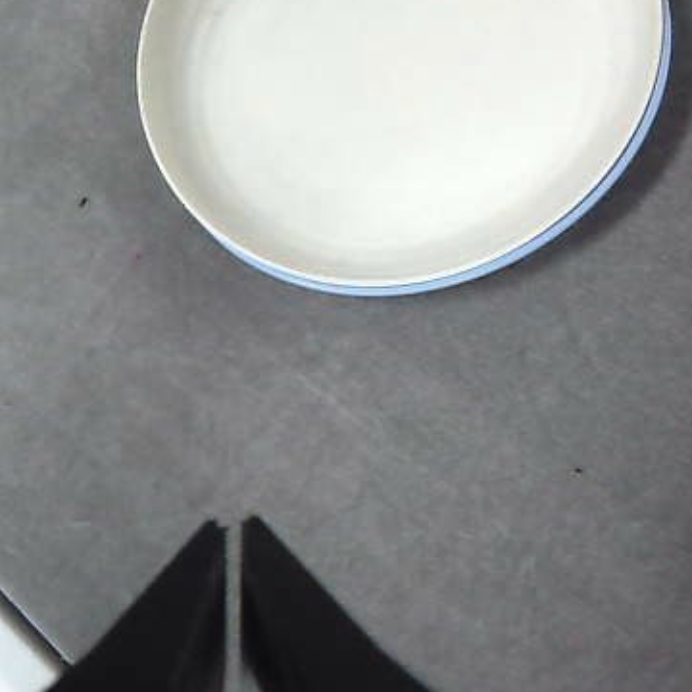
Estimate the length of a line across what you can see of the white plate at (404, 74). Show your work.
True span ≈ 20.8 cm
Opposite edges: (137, 88), (664, 88)
Span in pixels = 664 − 137 = 527 px
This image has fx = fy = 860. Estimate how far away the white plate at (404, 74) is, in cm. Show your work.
Depth = focal length × true span / span in pixels = 860 × 20.8 / 527 = 33.9 cm
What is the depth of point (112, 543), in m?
0.351
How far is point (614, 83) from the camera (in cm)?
32.3
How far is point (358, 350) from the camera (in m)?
0.343
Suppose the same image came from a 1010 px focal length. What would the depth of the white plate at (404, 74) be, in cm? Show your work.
Depth = focal length × true span / span in pixels = 1010 × 20.8 / 527 = 39.9 cm
